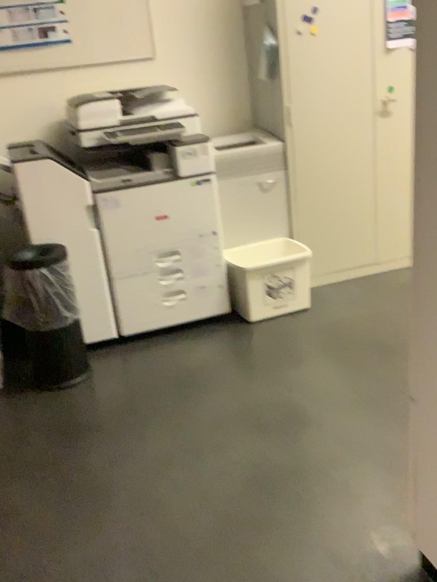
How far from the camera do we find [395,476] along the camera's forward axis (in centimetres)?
219

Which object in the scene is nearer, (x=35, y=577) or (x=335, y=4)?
(x=35, y=577)

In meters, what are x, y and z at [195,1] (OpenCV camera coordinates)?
(-0.12, -1.52, 3.64)

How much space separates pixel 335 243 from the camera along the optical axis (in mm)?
3735

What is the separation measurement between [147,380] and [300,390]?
70 cm

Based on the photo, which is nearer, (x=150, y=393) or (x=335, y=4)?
(x=150, y=393)

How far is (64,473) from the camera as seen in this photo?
2.41 m

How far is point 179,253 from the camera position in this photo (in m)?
3.30

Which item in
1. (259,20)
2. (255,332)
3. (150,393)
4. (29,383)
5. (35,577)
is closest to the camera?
(35,577)

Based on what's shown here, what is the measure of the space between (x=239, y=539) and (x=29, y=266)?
1.50 m

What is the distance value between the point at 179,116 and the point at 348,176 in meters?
0.96

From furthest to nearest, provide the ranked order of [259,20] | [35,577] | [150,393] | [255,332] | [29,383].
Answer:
1. [259,20]
2. [255,332]
3. [29,383]
4. [150,393]
5. [35,577]

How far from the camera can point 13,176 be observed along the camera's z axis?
121 inches

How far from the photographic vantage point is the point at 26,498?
2.30 metres

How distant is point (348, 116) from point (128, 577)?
8.32 feet

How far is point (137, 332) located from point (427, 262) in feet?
6.88

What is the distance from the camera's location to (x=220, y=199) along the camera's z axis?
3354 mm

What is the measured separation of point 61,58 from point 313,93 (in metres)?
1.29

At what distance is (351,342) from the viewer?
3.13 m

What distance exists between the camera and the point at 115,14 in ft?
11.6

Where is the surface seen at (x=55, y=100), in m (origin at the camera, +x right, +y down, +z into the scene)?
(-0.84, -0.98, 3.58)

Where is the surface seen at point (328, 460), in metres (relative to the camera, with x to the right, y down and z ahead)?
(0.38, 0.58, 2.31)
